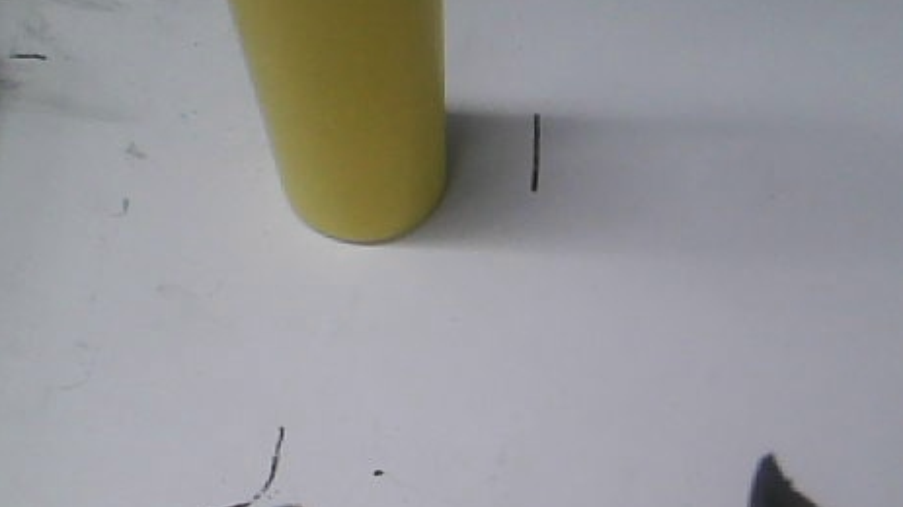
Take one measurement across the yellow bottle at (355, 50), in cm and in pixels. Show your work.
Actual size ≈ 5.8 cm
Edge pixels: (247, 53), (442, 48)
Size in the image = √((442 - 247)² + (53 - 48)²) = 195 px
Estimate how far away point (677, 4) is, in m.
0.427
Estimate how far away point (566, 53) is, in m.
0.411
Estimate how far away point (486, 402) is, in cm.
33.4
